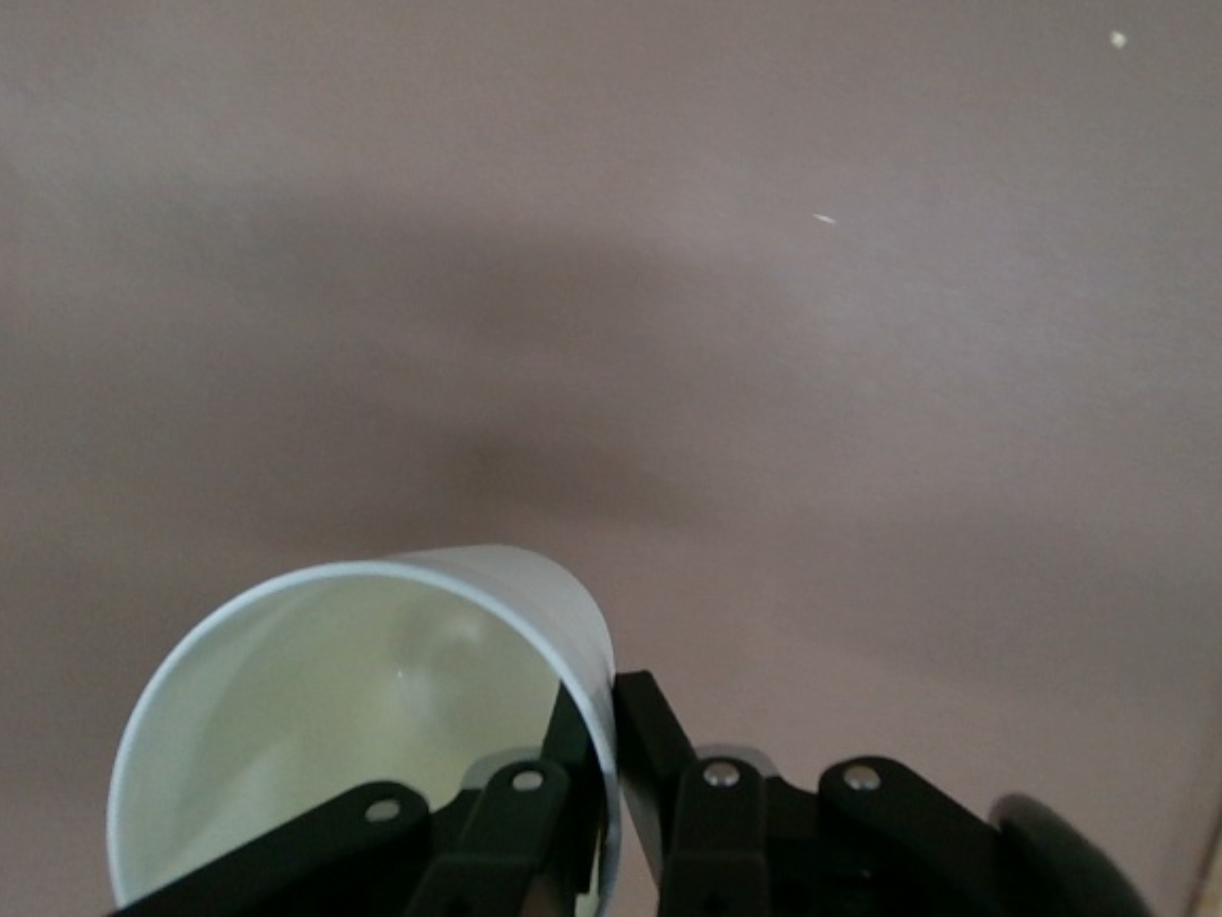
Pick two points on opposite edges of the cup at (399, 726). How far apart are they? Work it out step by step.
Real size ≈ 8.1 cm
Opposite edges: (127, 723), (611, 730)
Size in the image = √((611 − 127)² + (730 − 723)²) = 484 px
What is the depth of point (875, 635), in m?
0.34
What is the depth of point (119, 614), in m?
0.36
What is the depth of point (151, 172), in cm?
32.7
